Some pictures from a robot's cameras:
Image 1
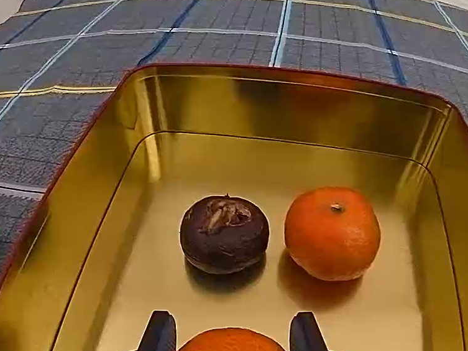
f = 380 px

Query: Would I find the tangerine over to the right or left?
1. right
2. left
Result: 1
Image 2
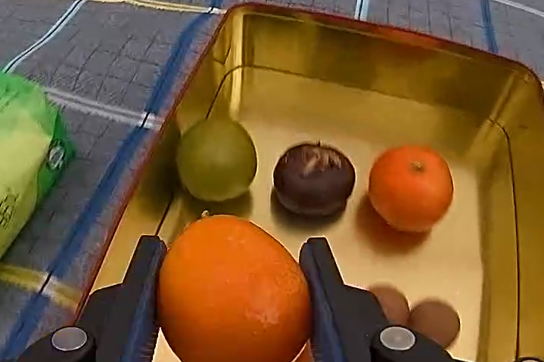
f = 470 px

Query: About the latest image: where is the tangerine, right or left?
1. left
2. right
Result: 2
